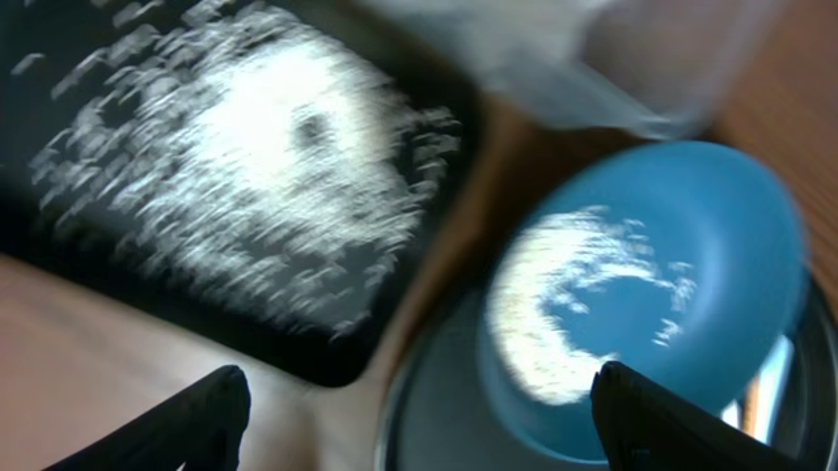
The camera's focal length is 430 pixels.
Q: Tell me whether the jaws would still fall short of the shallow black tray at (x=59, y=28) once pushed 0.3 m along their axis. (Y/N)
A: N
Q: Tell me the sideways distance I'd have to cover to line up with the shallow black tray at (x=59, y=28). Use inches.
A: Left: 7.9 in
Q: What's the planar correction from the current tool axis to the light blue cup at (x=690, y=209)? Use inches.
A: Right: 6.9 in, then down: 1.3 in
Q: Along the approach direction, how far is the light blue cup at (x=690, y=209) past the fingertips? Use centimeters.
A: 18.6 cm
